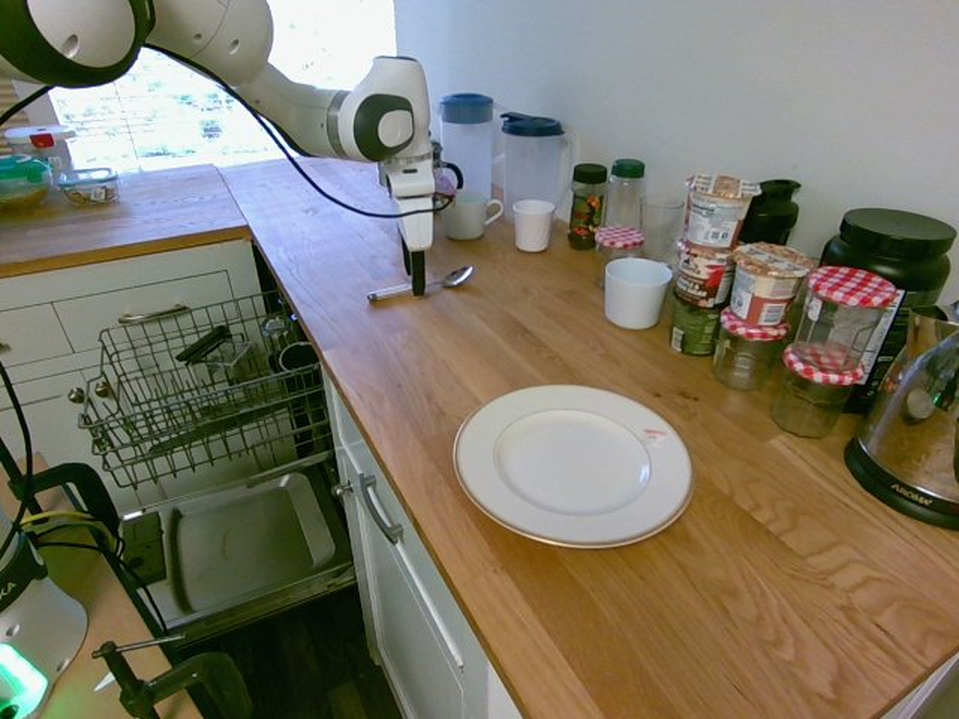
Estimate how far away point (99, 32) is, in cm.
42.0
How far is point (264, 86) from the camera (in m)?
0.731
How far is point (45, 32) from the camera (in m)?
0.401
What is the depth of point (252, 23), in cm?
56.8
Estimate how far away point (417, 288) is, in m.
0.951
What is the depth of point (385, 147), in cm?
77.2
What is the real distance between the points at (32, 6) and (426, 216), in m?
0.507
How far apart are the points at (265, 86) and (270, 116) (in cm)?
4.1
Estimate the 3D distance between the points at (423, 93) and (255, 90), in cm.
22.7
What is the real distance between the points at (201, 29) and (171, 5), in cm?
3.1
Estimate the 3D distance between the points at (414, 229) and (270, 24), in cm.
32.1
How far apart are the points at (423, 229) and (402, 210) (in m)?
0.041
